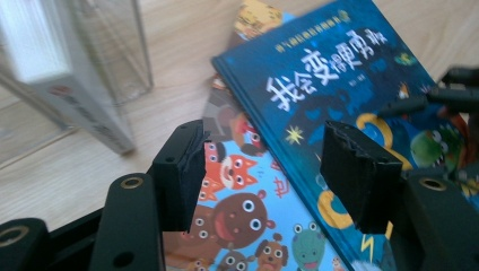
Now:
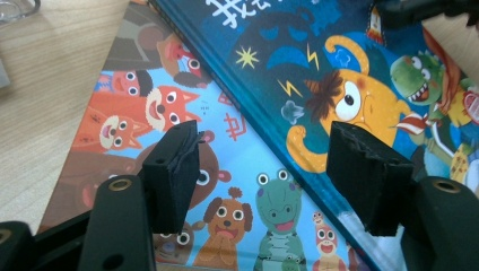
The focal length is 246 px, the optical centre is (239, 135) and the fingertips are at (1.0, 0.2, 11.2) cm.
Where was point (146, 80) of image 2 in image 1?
[221, 150]
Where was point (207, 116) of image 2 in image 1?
[262, 179]
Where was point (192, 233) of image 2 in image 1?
[247, 263]
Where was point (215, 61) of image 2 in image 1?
[270, 137]
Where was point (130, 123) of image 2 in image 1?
[210, 182]
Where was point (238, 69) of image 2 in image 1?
[287, 144]
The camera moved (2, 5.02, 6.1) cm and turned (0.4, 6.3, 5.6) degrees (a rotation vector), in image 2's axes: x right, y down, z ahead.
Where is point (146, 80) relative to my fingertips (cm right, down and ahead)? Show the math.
In image 1: (221, 150)
Lens distortion: small
Corrected for the turn = (221, 150) rotated by (-0.4, -6.3, -5.6) degrees = (195, 155)
Disparity in y = 155 − 80 = 75 px
Pixels from centre = 155 − 135 = 20 px
Depth = (focal length × move down − pixels from centre × move ahead) / disparity = (246 × 5.02 − 20 × 6.1) / 75 = (1234.92 − 122) / 75 = 1112.92 / 75 = 14.8 cm
Right of the camera = (x − centre x) × depth / focal length = (146 − 239) × 14.8 / 246 = -5.6 cm
Down from the camera = (y − centre y) × depth / focal length = (80 − 135) × 14.8 / 246 = -3.3 cm
From the fingertips = (right, down, depth) − fingertips = (-5.6, -3.3, 14.8) − (1.0, 0.2, 11.2) = (-6.6, -3.5, 3.6) cm
Would the fingertips close on that exact spot? no
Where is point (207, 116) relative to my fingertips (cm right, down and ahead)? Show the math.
In image 1: (262, 179)
Lens distortion: small
Corrected for the turn = (262, 179) rotated by (-0.4, -6.3, -5.6) degrees = (239, 179)
Disparity in y = 179 − 116 = 63 px
Pixels from centre = 179 − 135 = 44 px
Depth = (focal length × move down − pixels from centre × move ahead) / disparity = (246 × 5.02 − 44 × 6.1) / 63 = (1234.92 − 268.4) / 63 = 966.52 / 63 = 15.3 cm
Right of the camera = (x − centre x) × depth / focal length = (207 − 239) × 15.3 / 246 = -2.0 cm
Down from the camera = (y − centre y) × depth / focal length = (116 − 135) × 15.3 / 246 = -1.2 cm
From the fingertips = (right, down, depth) − fingertips = (-2.0, -1.2, 15.3) − (1.0, 0.2, 11.2) = (-3.0, -1.4, 4.1) cm
Would the fingertips close on that exact spot? no
